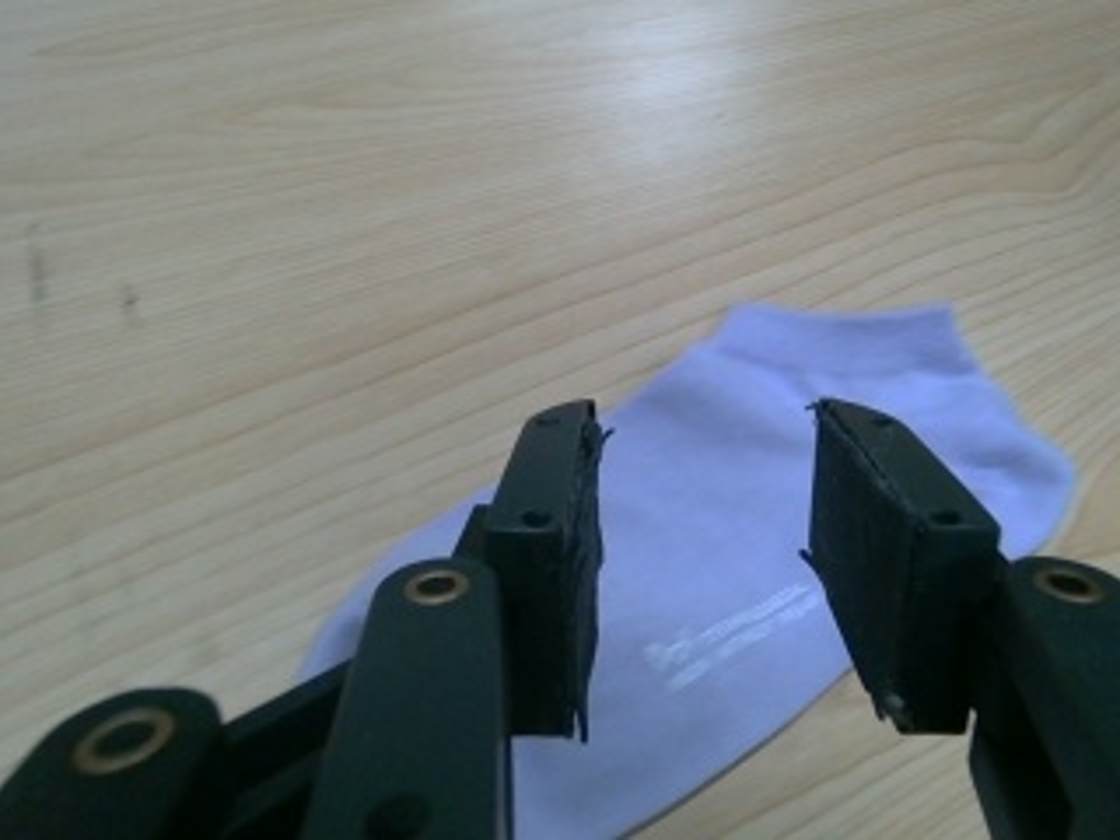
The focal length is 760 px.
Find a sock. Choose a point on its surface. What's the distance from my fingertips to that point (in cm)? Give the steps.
Where the fingertips would meet: pixel (699, 463), depth ≈ 11.2 cm
Sock: pixel (719, 638), depth ≈ 16.1 cm
Ahead = object depth - fingertip depth = 16.1 - 11.2 = 4.9 cm
Right of the fingertips ≈ 0.9 cm
Down from the fingertips ≈ 4.0 cm
Straight-line distance = √(ahead² + right² + down²) = √(4.9² + 0.9² + 4.0²) = 6.4 cm
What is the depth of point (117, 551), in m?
0.163
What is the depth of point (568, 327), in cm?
20.5
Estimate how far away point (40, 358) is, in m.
0.185
